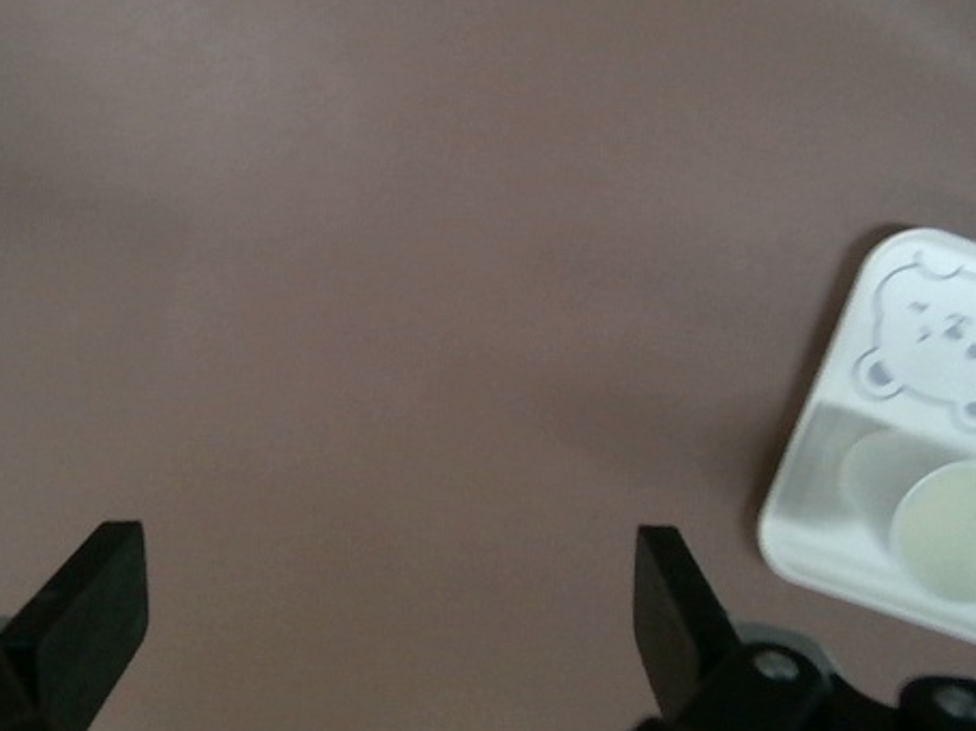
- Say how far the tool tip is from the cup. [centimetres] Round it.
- ~37 centimeters
